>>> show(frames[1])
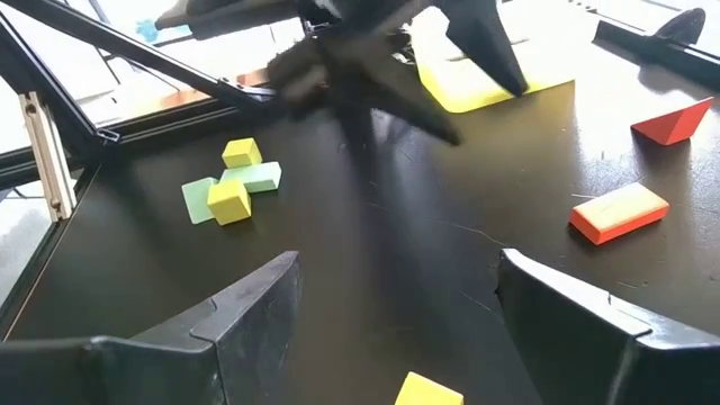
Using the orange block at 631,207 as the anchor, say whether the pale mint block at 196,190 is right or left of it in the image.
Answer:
Left.
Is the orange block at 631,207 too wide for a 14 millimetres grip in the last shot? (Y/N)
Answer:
Y.
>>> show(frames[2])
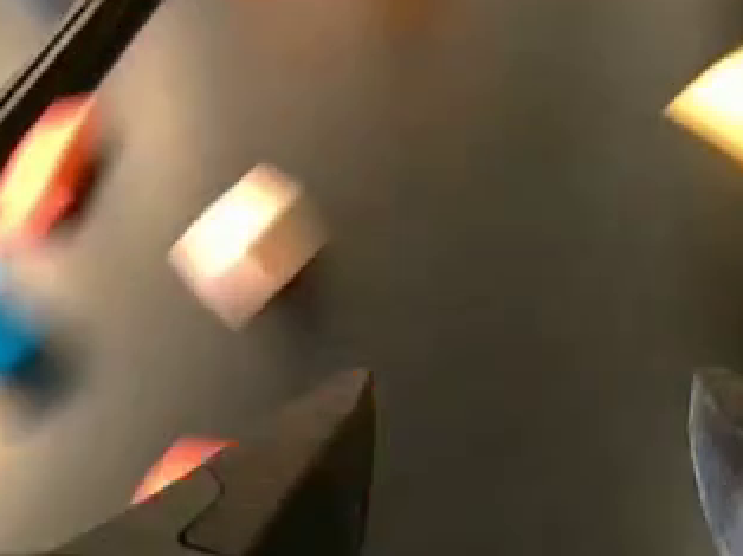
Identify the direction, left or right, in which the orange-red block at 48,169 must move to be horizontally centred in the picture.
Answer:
Right.
